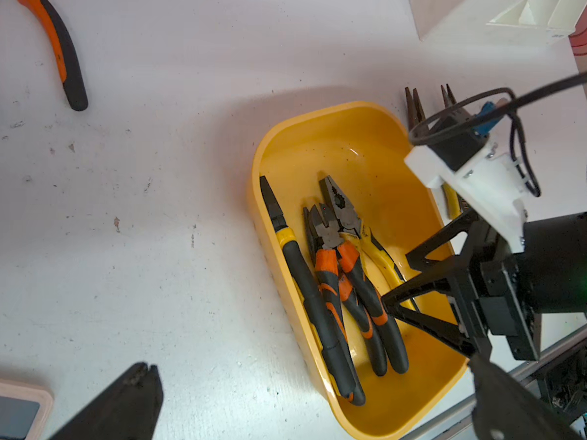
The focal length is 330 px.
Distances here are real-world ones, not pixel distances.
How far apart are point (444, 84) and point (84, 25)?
0.400 metres

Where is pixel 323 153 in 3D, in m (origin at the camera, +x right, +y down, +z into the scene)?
(0.031, -0.064, 0.332)

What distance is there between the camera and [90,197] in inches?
10.02

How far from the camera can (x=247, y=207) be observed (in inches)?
11.75

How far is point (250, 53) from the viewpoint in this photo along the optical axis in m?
0.318

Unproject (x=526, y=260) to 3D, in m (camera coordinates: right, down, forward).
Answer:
(0.152, 0.024, 0.209)

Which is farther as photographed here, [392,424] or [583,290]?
[392,424]

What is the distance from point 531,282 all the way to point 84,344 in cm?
30.3

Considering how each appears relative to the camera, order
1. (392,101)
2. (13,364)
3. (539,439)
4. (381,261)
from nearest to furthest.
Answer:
(539,439)
(13,364)
(381,261)
(392,101)

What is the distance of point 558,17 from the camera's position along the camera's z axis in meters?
0.483

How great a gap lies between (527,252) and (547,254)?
11 millimetres

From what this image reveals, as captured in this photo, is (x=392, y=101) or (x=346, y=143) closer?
(x=346, y=143)

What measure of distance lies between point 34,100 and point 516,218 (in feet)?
1.148

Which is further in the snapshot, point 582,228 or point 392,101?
point 392,101

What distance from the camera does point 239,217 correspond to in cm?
29.6

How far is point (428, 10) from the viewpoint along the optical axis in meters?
0.394

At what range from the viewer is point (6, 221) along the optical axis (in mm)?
235

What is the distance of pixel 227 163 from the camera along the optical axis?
0.297m

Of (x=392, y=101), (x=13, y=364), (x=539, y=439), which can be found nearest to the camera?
(x=539, y=439)

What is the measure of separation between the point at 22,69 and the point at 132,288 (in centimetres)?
17.3

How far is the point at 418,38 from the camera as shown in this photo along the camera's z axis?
16.20 inches

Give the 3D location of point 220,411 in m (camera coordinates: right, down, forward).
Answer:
(-0.056, 0.139, 0.272)

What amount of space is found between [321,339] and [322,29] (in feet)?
0.990
